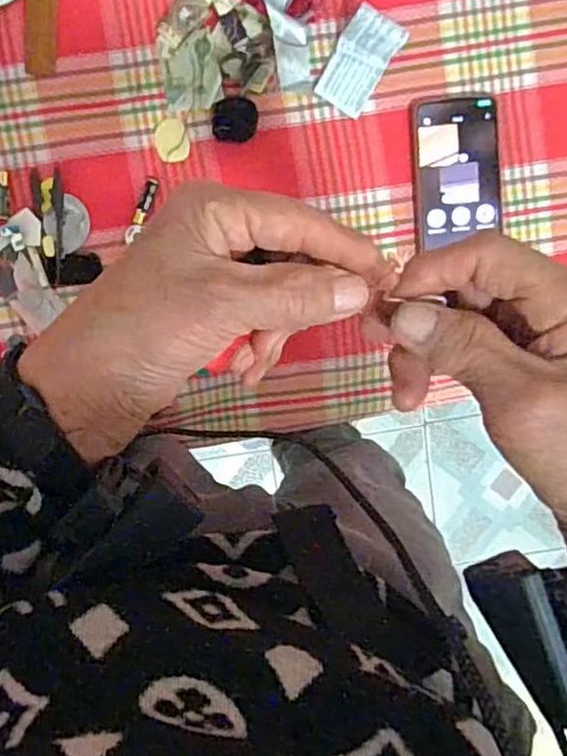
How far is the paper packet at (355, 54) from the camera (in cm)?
57.5
